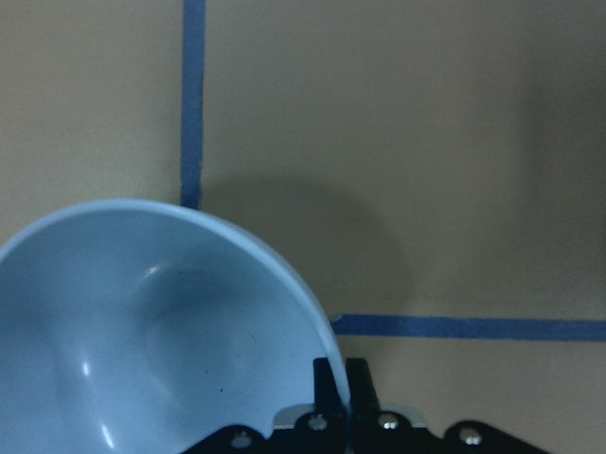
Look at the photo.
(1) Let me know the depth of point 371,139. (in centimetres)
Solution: 20.0 centimetres.
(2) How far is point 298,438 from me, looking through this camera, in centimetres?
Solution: 10.8 centimetres.
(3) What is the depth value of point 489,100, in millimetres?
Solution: 197 millimetres.
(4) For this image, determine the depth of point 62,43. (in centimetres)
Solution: 20.1 centimetres.
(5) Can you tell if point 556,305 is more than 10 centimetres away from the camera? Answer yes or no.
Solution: Yes.
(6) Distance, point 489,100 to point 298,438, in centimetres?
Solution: 16.4 centimetres.
